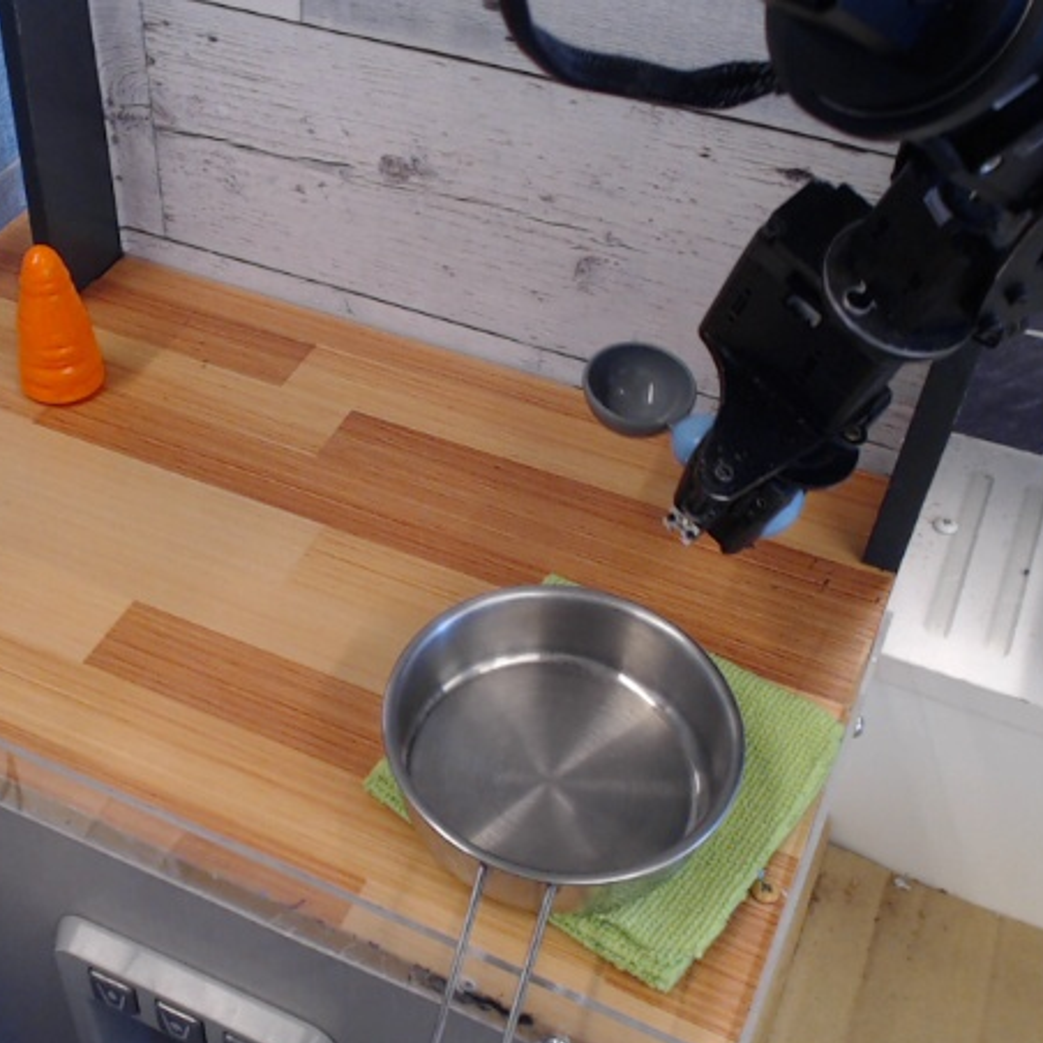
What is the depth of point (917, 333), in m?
0.334
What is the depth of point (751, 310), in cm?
36.6
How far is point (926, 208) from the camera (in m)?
0.313
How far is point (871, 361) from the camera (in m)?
0.346
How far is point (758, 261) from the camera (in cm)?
35.3
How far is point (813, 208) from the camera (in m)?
0.349
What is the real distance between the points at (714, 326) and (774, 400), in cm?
2.6
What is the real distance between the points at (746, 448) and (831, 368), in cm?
2.9
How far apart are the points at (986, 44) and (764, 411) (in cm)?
16.1
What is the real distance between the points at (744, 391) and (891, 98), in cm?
15.1
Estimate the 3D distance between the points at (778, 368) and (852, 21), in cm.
17.5
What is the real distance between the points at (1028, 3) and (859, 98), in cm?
2.7
